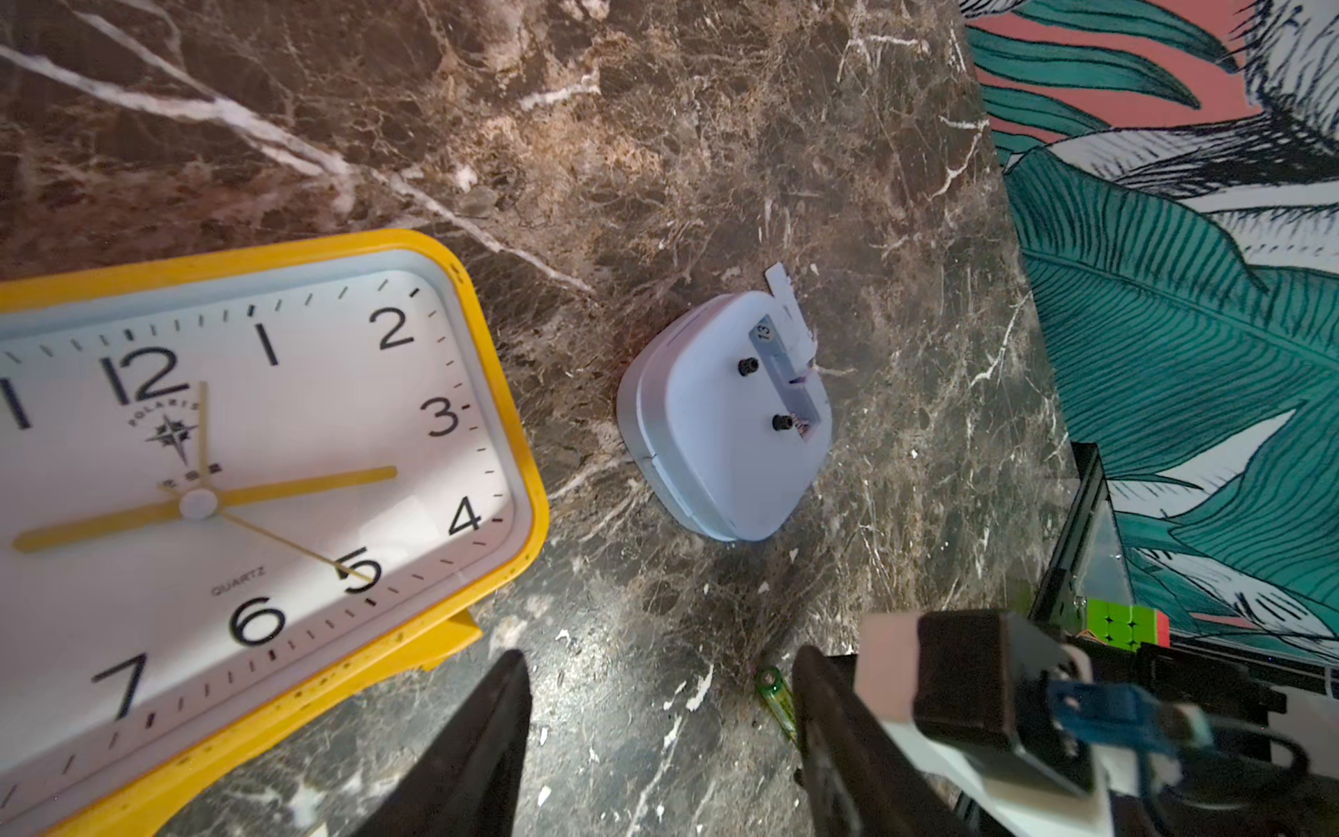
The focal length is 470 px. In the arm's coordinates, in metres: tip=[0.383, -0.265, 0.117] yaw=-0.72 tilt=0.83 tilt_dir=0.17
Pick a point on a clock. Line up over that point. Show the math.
Clock: pixel (217, 471)
Going straight down, the gripper lands at: (506, 584)
Offset right in the picture ≈ -0.080 m
Offset up in the picture ≈ 0.039 m
Picture right, in the arm's axes = (cos(yaw), sin(yaw)) = (cos(-0.72), sin(-0.72)) = (0.752, -0.659)
Picture up, in the arm's axes = (-sin(yaw), cos(yaw)) = (0.659, 0.752)
Move = offset right × picture right + offset up × picture up = -0.080 × (0.752, -0.659) + 0.039 × (0.659, 0.752) = (-0.034, 0.082) m
Goal = tip + move = (0.383, -0.265) + (-0.034, 0.082) = (0.349, -0.183) m
Length of the move = √((-0.034)² + 0.082²) = 0.089 m
Lined up already (within 0.02 m)? 0.089 ≥ 0.02, so no
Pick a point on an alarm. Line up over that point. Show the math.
Alarm: pixel (724, 420)
Going straight down, the gripper lands at: (506, 584)
Offset right in the picture ≈ 0.074 m
Offset up in the picture ≈ 0.060 m
Picture right, in the arm's axes = (cos(yaw), sin(yaw)) = (cos(-0.72), sin(-0.72)) = (0.752, -0.659)
Picture up, in the arm's axes = (-sin(yaw), cos(yaw)) = (0.659, 0.752)
Move = offset right × picture right + offset up × picture up = 0.074 × (0.752, -0.659) + 0.060 × (0.659, 0.752) = (0.095, -0.004) m
Goal = tip + move = (0.383, -0.265) + (0.095, -0.004) = (0.478, -0.269) m
Length of the move = √(0.095² + (-0.004)²) = 0.095 m
Lined up already (within 0.02 m)? 0.095 ≥ 0.02, so no
